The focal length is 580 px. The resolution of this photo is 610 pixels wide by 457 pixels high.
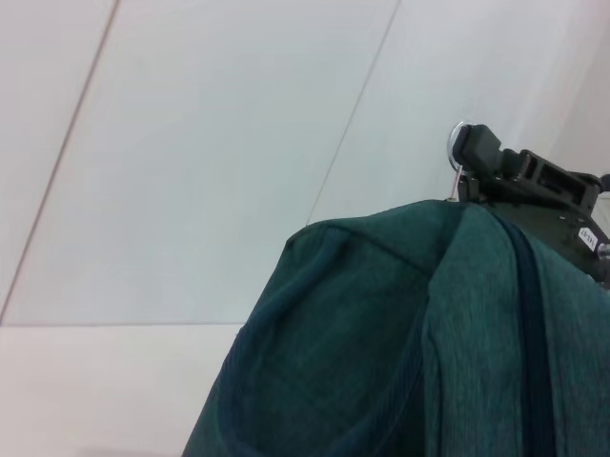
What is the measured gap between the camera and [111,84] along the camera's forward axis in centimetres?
45.4

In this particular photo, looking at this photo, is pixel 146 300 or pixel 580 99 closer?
pixel 146 300

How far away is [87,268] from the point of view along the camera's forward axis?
0.510 m

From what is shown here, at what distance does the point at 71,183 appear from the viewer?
1.516ft

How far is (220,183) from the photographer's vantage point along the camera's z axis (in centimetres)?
60.0

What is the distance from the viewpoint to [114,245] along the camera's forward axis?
1.716 feet

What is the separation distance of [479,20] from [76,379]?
0.787 metres

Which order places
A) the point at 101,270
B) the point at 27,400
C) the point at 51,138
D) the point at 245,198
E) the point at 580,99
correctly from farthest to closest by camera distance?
the point at 580,99 > the point at 245,198 > the point at 101,270 > the point at 51,138 > the point at 27,400

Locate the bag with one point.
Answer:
(381, 324)

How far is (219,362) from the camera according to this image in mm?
577

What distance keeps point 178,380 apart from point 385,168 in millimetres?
498

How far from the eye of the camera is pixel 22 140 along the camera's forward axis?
417 mm

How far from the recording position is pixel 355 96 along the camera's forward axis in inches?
28.75

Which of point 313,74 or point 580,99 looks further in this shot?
point 580,99

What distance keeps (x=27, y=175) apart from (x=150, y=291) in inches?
7.51

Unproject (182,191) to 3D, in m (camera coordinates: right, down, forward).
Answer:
(-0.113, -0.039, 0.562)

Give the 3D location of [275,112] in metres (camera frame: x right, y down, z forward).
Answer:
(-0.025, -0.128, 0.622)

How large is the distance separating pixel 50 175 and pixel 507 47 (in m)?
0.869
